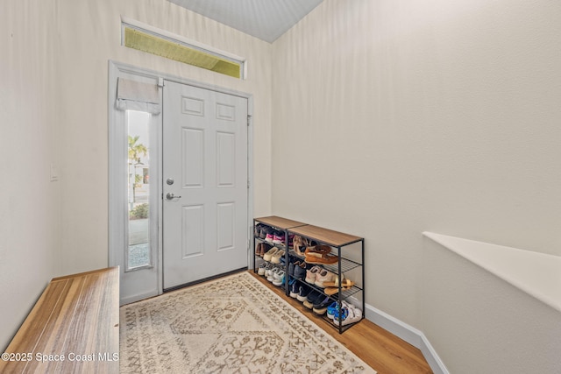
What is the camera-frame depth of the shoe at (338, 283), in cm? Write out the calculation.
Edges: (324, 292), (353, 282)
Real size across the view ≈ 25.0 cm
Size in pixels = sqrt((353 - 324)^2 + (292 - 282)^2) = 31 px
Focal length ≈ 240 px
Depth = focal length * real size / size in pixels = 240 * 25.0 / 31 = 193.5 cm
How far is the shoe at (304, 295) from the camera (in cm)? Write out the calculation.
Edges: (306, 286), (299, 301)
Real size across the view ≈ 14.6 cm
Size in pixels = sqrt((306 - 299)^2 + (301 - 286)^2) = 17 px
Depth = focal length * real size / size in pixels = 240 * 14.6 / 17 = 206.1 cm
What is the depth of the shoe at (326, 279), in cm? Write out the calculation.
Edges: (314, 281), (335, 280)
Real size across the view ≈ 16.9 cm
Size in pixels = sqrt((335 - 314)^2 + (281 - 280)^2) = 21 px
Depth = focal length * real size / size in pixels = 240 * 16.9 / 21 = 193.1 cm
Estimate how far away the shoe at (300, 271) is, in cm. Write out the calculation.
Edges: (299, 261), (299, 279)
Real size across the view ≈ 17.0 cm
Size in pixels = 279 - 261 = 18 px
Depth = focal length * real size / size in pixels = 240 * 17.0 / 18 = 226.7 cm
